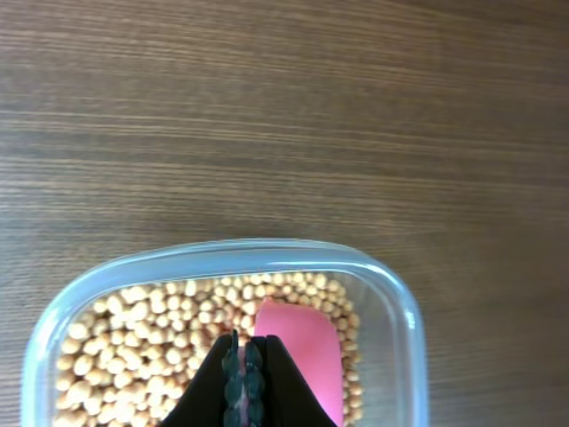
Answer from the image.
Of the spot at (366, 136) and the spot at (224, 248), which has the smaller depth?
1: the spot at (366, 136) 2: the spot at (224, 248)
2: the spot at (224, 248)
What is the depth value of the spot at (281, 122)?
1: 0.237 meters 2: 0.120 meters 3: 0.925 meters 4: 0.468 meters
1: 0.237 meters
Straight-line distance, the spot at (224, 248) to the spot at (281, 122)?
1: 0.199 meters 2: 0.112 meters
2: 0.112 meters
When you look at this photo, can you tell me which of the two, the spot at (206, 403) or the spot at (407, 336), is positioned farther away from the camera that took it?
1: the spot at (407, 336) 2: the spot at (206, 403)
1: the spot at (407, 336)
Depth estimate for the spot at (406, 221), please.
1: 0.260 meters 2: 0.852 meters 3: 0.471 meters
1: 0.260 meters
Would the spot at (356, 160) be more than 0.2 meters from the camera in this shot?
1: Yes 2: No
1: Yes
